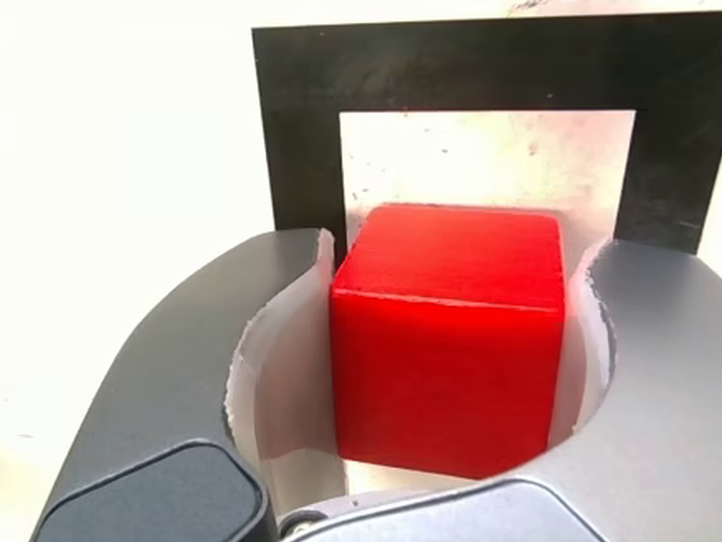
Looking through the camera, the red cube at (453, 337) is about 11.3 centimeters away.
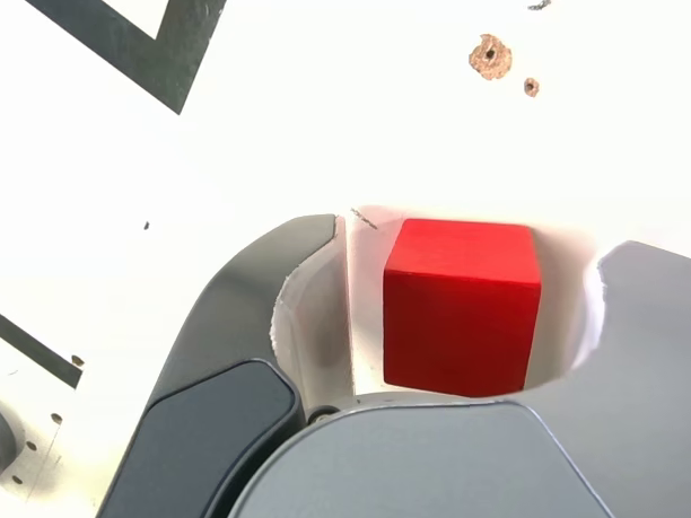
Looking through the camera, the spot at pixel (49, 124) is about 18.0 centimeters away.
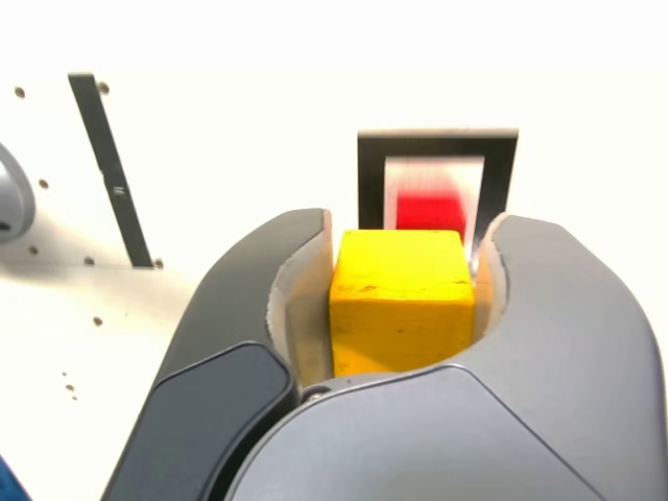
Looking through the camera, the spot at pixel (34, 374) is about 43.1 centimeters away.
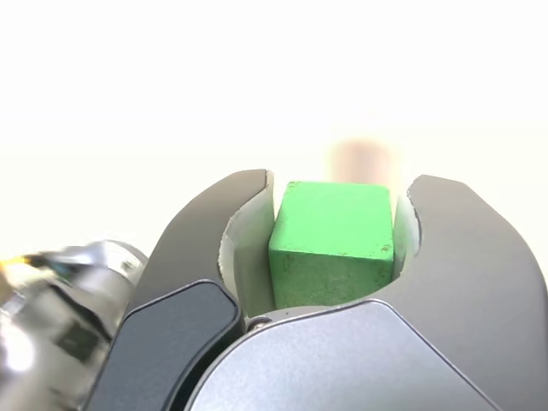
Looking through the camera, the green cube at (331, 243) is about 10.6 centimeters away.
